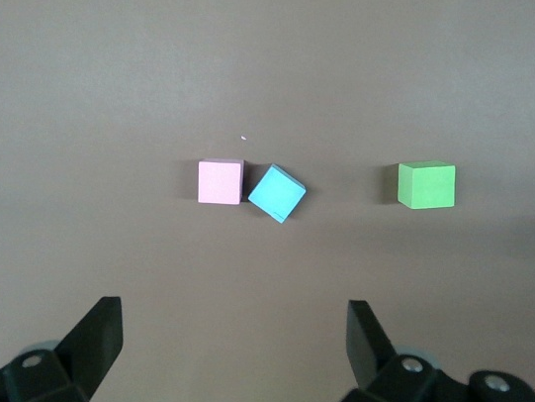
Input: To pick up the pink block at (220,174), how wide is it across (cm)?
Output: 6.1 cm.
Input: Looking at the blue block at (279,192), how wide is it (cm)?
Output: 6.3 cm.
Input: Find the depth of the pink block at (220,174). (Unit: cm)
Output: 54.9 cm.
